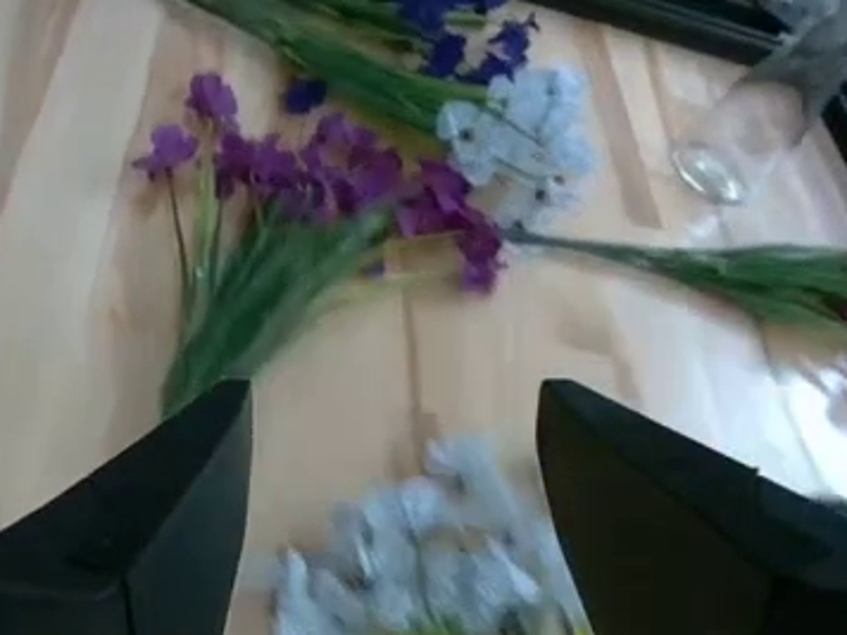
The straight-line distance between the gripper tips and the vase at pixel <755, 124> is forty-four centimetres.
